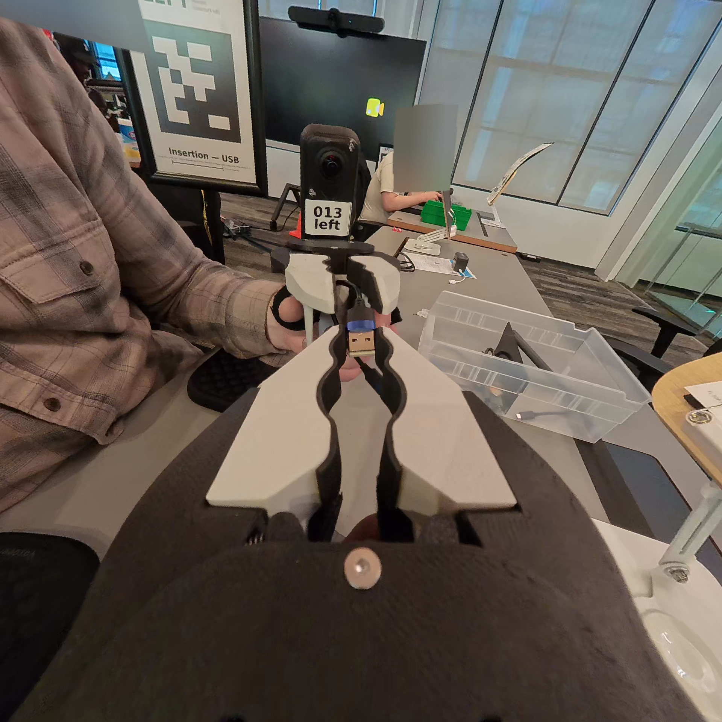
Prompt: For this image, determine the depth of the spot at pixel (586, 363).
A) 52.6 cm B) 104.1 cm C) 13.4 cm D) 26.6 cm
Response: A)

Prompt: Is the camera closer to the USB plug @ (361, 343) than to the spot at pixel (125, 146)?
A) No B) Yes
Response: B)

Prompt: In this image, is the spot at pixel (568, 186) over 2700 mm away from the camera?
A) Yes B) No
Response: A)

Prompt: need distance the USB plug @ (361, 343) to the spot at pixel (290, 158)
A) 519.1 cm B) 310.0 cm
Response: A)

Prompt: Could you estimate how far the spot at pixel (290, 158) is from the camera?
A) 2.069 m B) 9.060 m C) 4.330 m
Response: C)

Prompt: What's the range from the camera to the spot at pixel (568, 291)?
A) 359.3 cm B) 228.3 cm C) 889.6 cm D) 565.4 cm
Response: A)

